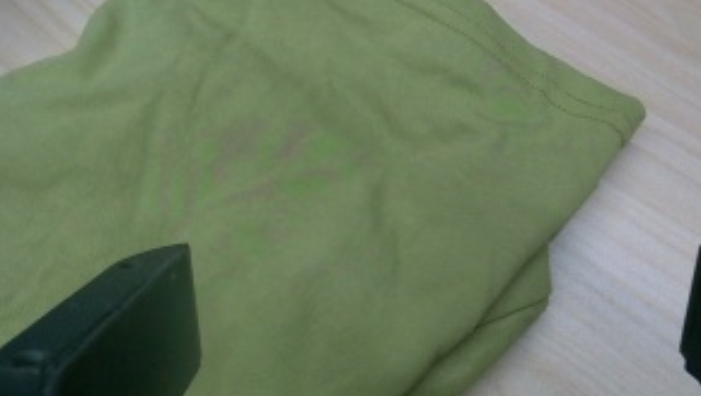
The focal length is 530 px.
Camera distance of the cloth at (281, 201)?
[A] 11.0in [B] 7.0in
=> [B] 7.0in
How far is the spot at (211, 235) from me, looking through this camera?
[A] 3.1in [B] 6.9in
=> [B] 6.9in
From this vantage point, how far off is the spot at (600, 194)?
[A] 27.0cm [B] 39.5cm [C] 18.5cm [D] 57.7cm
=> [C] 18.5cm
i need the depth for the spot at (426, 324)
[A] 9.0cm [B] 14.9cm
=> [B] 14.9cm
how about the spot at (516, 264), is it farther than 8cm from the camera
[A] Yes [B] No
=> [A] Yes
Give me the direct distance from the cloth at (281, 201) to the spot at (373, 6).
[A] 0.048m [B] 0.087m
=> [B] 0.087m
